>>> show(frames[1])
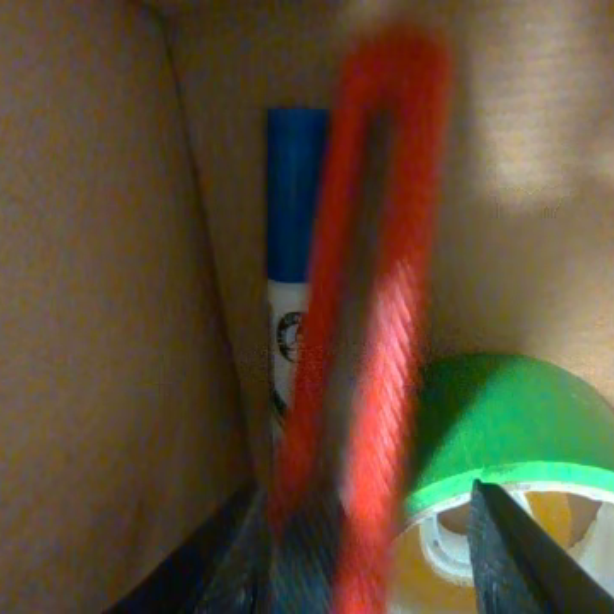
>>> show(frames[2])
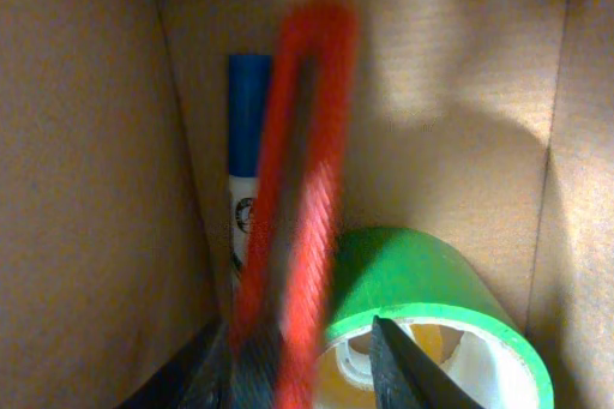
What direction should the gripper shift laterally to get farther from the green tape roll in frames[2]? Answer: Left.
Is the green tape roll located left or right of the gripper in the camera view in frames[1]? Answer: Right.
